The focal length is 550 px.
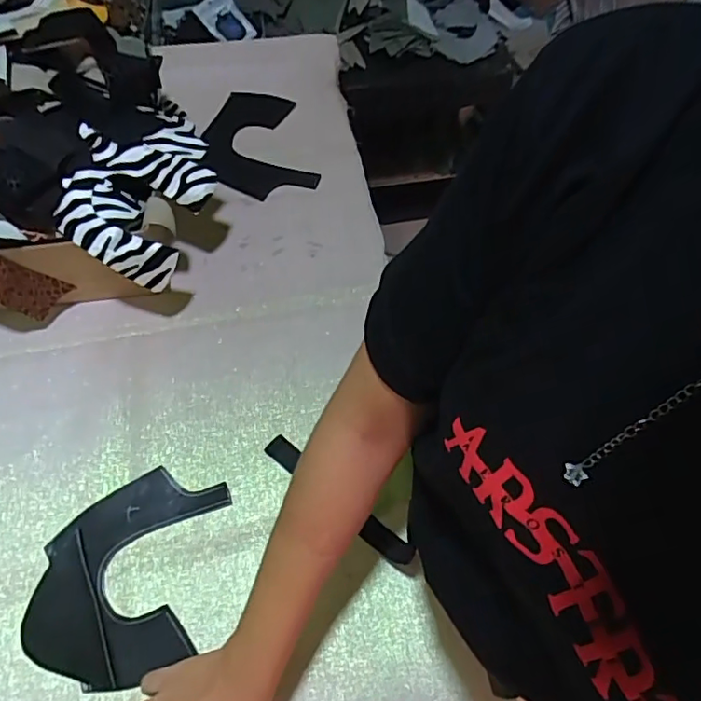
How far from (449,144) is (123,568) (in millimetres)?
1177

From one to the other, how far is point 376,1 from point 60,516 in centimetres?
104.9

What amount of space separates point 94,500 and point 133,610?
116 millimetres

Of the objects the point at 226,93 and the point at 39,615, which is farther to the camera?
the point at 226,93

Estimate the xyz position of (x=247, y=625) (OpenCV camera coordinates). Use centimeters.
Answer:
(-8.0, 21.3, 42.8)

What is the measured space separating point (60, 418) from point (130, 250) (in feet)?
0.654

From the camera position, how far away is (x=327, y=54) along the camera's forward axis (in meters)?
0.870

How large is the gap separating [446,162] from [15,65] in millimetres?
1066

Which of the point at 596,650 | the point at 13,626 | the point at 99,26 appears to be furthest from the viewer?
the point at 99,26

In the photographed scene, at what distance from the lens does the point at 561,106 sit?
0.211m

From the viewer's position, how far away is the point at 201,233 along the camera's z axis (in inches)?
28.34

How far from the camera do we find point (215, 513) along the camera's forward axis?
56.6 cm

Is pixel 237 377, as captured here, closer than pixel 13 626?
No

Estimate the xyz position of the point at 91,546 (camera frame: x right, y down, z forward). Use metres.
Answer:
(-0.250, 0.190, 0.540)

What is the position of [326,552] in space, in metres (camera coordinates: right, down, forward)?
(-0.017, 0.145, 0.396)

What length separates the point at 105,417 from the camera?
1.986ft

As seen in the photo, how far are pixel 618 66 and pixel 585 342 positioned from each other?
0.104 meters

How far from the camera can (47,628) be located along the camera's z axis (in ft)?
1.661

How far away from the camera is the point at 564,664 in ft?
0.792

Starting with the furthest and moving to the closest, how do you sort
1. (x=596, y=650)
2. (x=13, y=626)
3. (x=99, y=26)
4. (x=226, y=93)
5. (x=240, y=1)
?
1. (x=240, y=1)
2. (x=226, y=93)
3. (x=99, y=26)
4. (x=13, y=626)
5. (x=596, y=650)

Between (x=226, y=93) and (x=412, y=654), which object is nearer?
(x=412, y=654)

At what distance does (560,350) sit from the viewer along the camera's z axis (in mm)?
236

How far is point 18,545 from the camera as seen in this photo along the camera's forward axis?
54.0 cm
